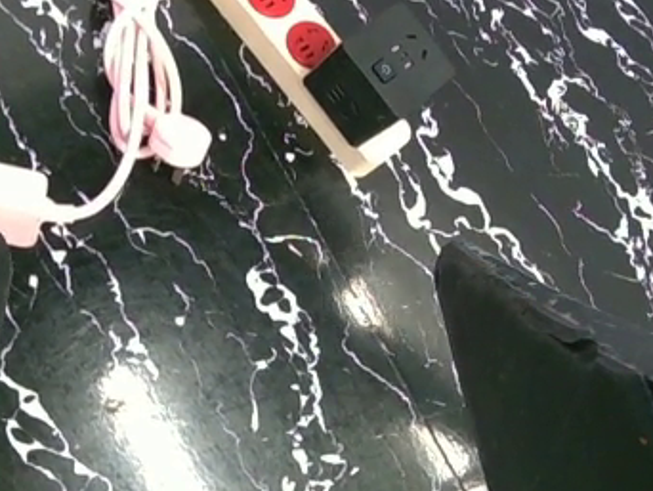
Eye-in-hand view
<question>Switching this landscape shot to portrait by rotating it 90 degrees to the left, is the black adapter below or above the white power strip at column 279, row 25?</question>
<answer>above</answer>
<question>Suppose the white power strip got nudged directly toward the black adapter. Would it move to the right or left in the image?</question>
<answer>right</answer>
